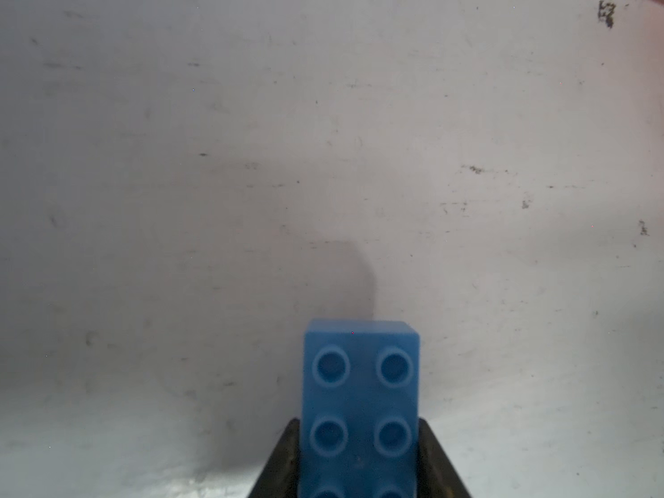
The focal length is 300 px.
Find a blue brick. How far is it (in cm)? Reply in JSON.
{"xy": [362, 356], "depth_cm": 7.8}
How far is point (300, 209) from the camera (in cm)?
10.7
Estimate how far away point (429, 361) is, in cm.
12.2
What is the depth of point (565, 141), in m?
0.140
